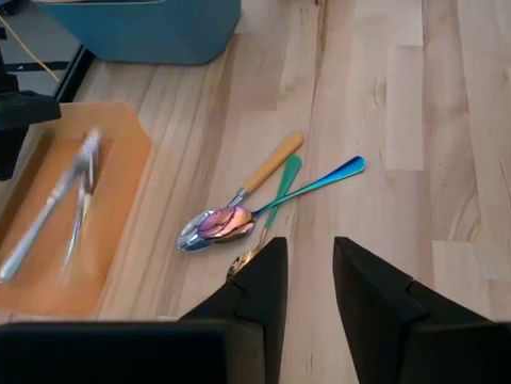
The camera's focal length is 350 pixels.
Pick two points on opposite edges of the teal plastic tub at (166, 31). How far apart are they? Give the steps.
Real size ~ 24.3 cm
Edges: (69, 32), (232, 32)
Apparent size = 232 - 69 = 163 px
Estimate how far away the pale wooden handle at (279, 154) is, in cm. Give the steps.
Real size ~ 9.7 cm
Edges: (245, 189), (300, 134)
Apparent size = sqrt((300 - 245)**2 + (189 - 134)**2) = 78 px
Depth = focal length * real size / apparent size = 350 * 9.7 / 78 = 43.5 cm
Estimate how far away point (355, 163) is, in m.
0.393
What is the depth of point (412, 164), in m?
0.383
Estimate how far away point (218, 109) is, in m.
0.477
